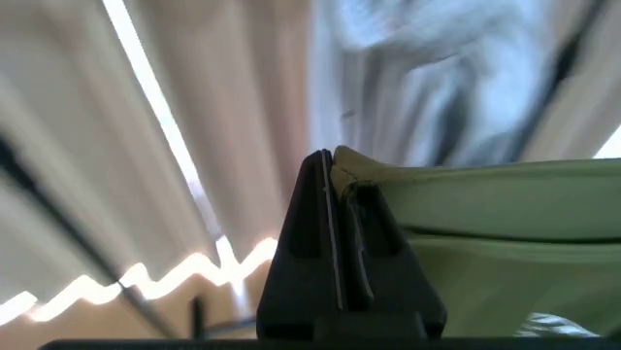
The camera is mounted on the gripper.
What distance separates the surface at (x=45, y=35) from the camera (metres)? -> That's 0.469 m.
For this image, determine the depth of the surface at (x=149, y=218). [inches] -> It's about 31.2 in away.
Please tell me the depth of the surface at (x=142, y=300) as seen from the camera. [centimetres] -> 98.1 cm from the camera.
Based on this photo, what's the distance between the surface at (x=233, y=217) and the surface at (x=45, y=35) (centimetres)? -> About 52.8 cm, straight-line.
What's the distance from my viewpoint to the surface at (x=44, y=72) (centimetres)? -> I'd say 50.9 cm.
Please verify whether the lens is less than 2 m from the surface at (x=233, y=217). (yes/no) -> Yes
